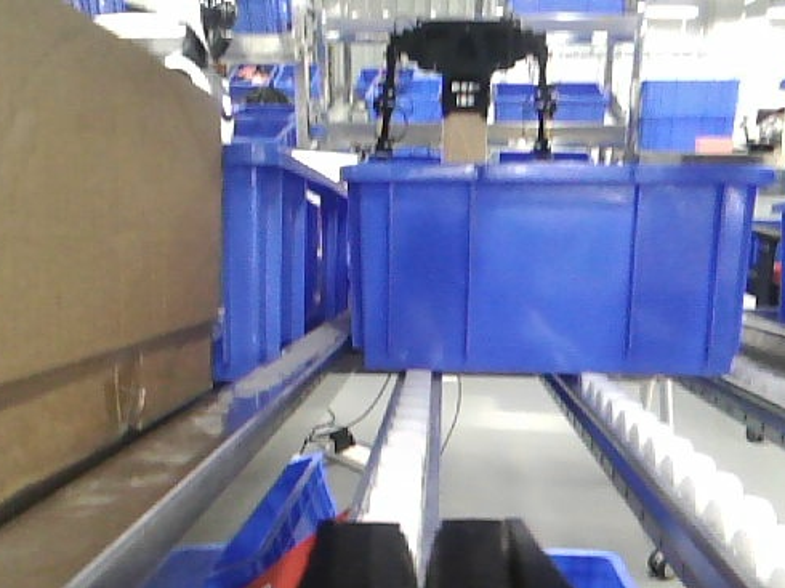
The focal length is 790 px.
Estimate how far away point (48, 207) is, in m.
0.311
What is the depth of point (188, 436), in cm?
36.6
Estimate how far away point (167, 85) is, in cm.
41.9
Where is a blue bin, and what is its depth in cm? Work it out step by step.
Pixel: (550, 263)
Endpoints: (352, 264), (747, 269)
Size in pixels = √((747 - 352)² + (269 - 264)²) = 395 px
Real size ≈ 33.5 cm
Distance from the camera = focal length · real size / size in pixels = 790 · 33.5 / 395 = 67.0 cm
